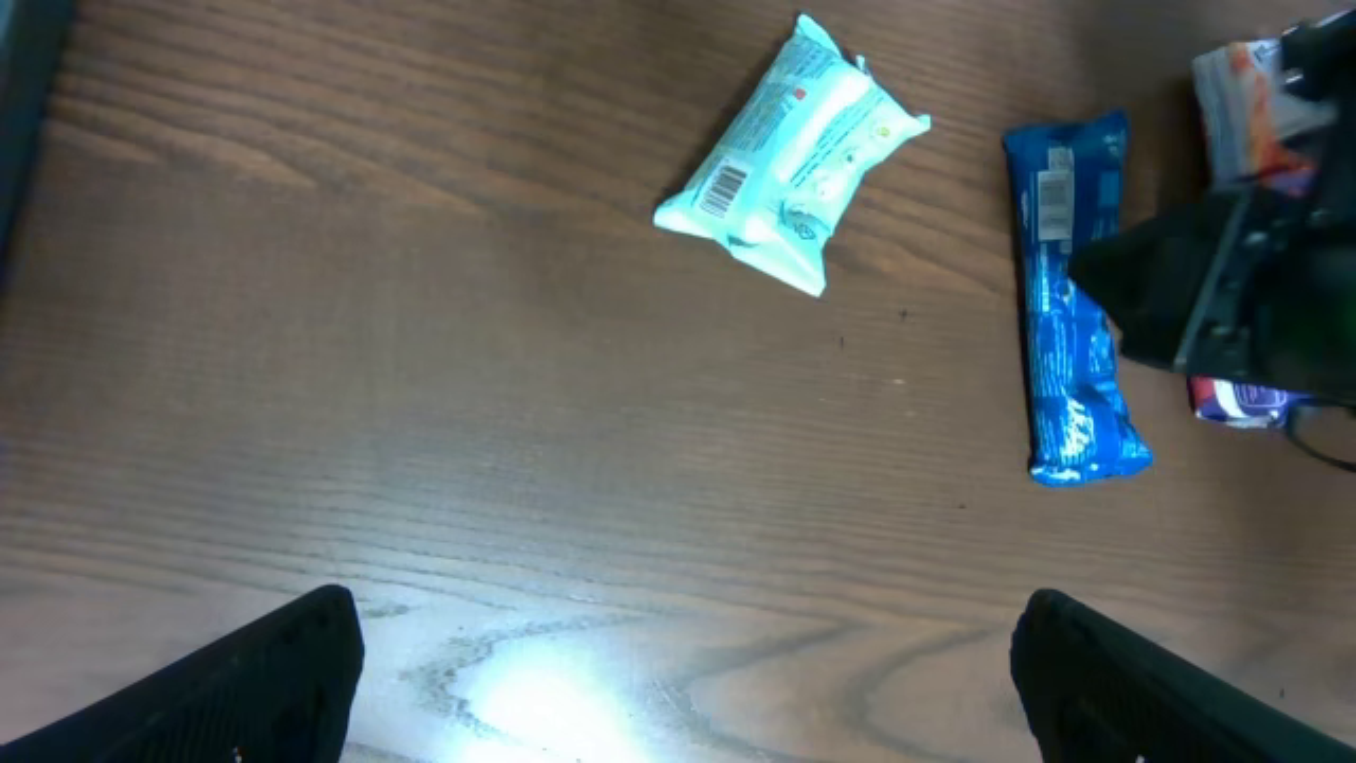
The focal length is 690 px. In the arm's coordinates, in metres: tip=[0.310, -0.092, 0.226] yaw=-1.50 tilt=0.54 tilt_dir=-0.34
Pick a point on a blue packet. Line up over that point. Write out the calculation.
Blue packet: at (1066, 157)
Going straight down, the gripper lands at: (564, 469)
Offset right in the picture ~ 0.251 m
Offset up in the picture ~ 0.162 m
Picture right, in the arm's axes = (cos(yaw), sin(yaw)) = (cos(-1.50), sin(-1.50)) = (0.071, -0.997)
Picture up, in the arm's axes = (-sin(yaw), cos(yaw)) = (0.997, 0.071)
Move = offset right * picture right + offset up * picture up = 0.251 * (0.071, -0.997) + 0.162 * (0.997, 0.071) = (0.179, -0.239) m
Goal = tip + move = (0.310, -0.092) + (0.179, -0.239) = (0.489, -0.331) m
Distance to move = sqrt(0.179**2 + (-0.239)**2) = 0.299 m
Lined up to begin with (within 0.02 m)? 0.299 >= 0.02, so no
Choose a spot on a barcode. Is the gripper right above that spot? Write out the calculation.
Barcode: at (723, 189)
Going straight down, the gripper lands at: (564, 469)
Offset right in the picture ~ 0.066 m
Offset up in the picture ~ 0.129 m
Picture right, in the arm's axes = (cos(yaw), sin(yaw)) = (cos(-1.50), sin(-1.50)) = (0.071, -0.997)
Picture up, in the arm's axes = (-sin(yaw), cos(yaw)) = (0.997, 0.071)
Move = offset right * picture right + offset up * picture up = 0.066 * (0.071, -0.997) + 0.129 * (0.997, 0.071) = (0.133, -0.057) m
Goal = tip + move = (0.310, -0.092) + (0.133, -0.057) = (0.443, -0.149) m
Distance to move = sqrt(0.133**2 + (-0.057)**2) = 0.145 m
Lined up (within 0.02 m)? 0.145 >= 0.02, so no
